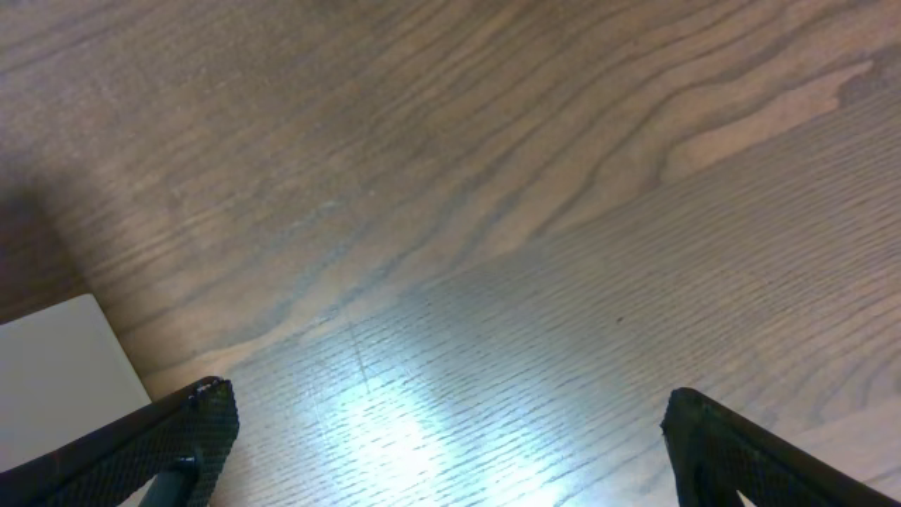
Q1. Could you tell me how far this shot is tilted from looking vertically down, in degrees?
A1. About 11°

